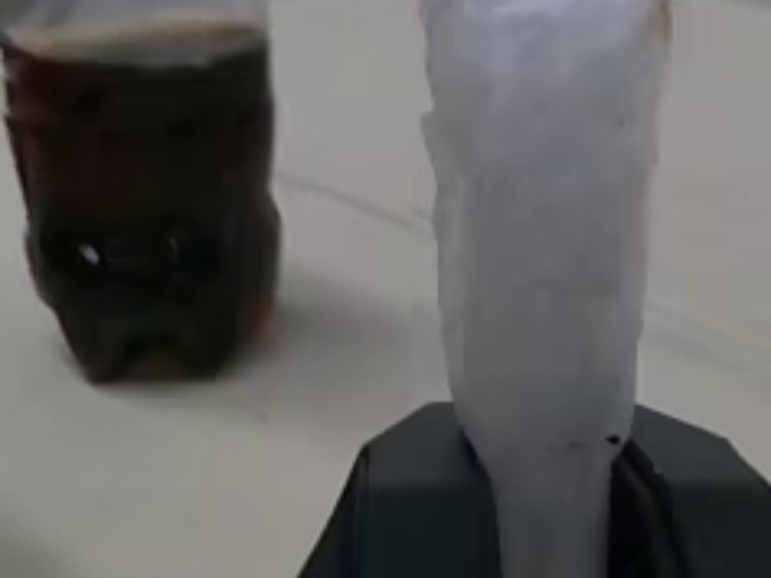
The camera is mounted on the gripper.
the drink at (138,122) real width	5.7 centimeters.
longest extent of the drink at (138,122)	8.3 centimeters.
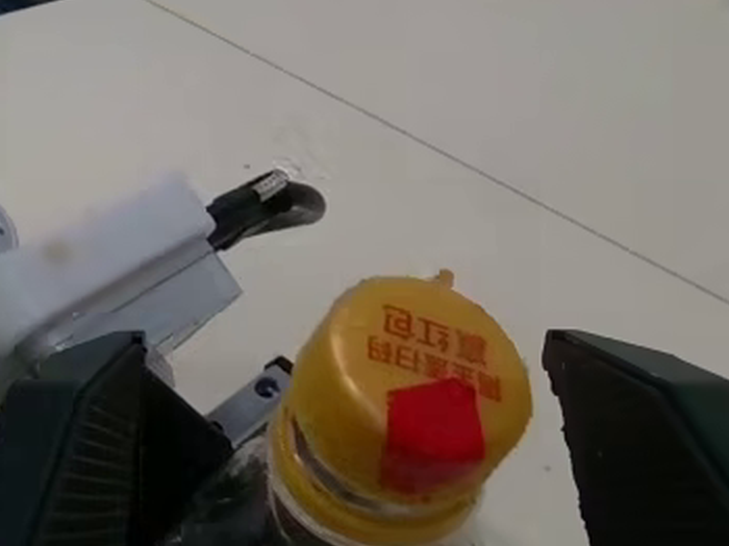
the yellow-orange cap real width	2.2 centimeters.
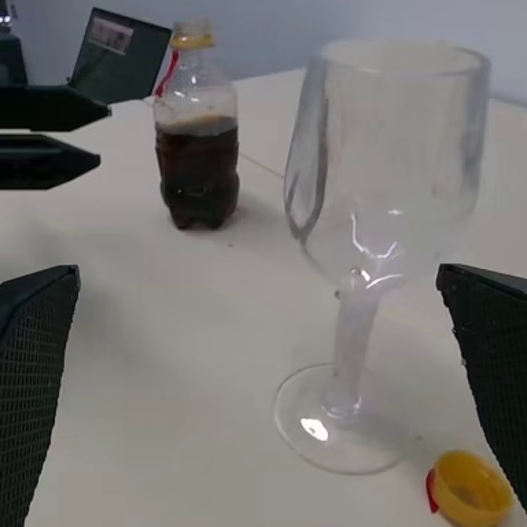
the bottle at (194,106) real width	5.8 centimeters.
